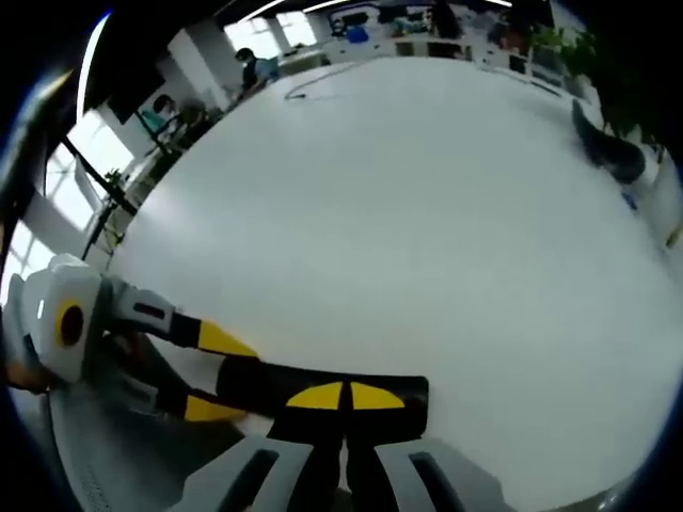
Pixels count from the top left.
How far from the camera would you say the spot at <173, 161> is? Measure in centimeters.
About 144.1 centimeters.

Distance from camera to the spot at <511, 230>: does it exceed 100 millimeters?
Yes.

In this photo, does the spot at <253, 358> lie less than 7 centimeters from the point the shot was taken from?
No.

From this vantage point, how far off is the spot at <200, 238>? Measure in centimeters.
About 26.2 centimeters.

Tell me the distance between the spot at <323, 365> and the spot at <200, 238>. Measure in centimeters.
About 24.3 centimeters.

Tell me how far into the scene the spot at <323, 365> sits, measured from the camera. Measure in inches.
About 5.8 inches.

